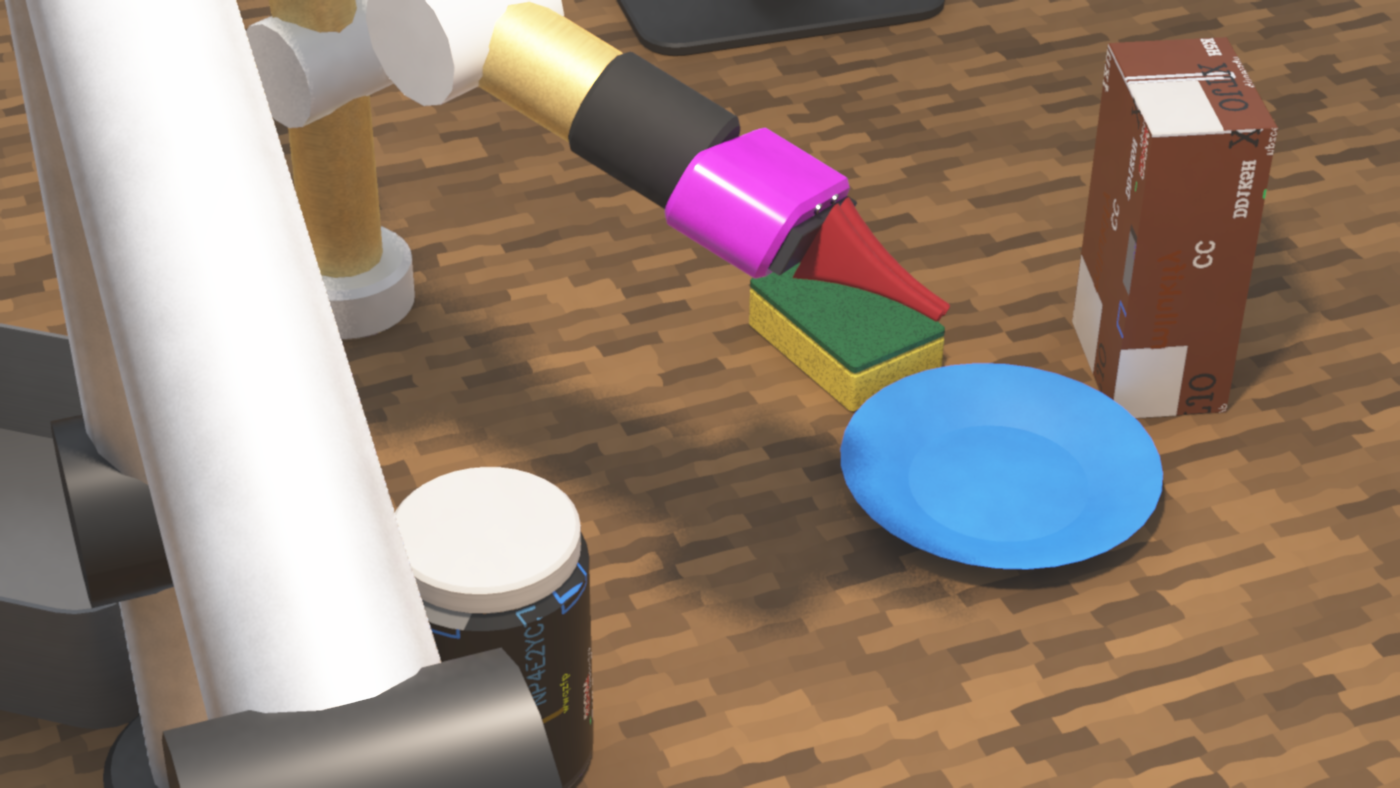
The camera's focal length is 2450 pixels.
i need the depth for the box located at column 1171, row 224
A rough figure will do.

4 feet

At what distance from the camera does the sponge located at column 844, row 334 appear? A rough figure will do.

4 feet

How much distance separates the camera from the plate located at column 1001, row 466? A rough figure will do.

4 feet

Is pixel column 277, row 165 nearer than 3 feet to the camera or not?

yep

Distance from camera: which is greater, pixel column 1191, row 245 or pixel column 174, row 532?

pixel column 1191, row 245

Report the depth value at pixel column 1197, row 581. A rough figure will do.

4 feet

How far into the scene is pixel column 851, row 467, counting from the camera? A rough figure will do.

4 feet

